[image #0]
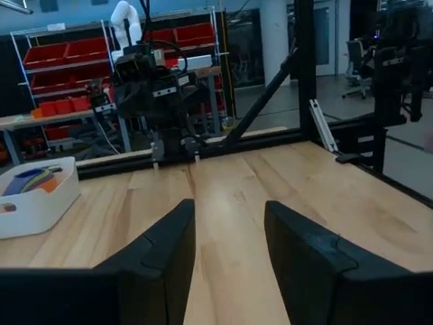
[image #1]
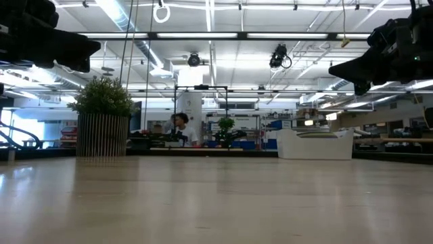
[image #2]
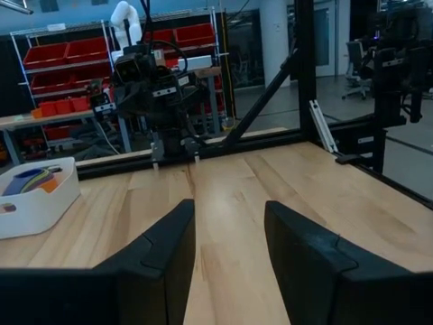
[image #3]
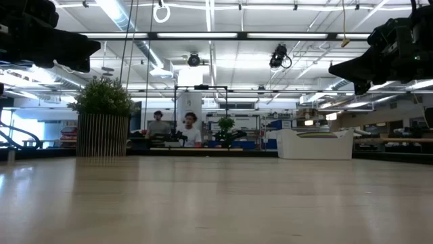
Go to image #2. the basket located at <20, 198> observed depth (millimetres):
475
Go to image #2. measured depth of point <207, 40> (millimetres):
4121
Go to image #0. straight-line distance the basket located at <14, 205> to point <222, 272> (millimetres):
373
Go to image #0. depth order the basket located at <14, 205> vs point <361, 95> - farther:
point <361, 95>
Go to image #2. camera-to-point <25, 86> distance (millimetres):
3794
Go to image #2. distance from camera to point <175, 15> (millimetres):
4074
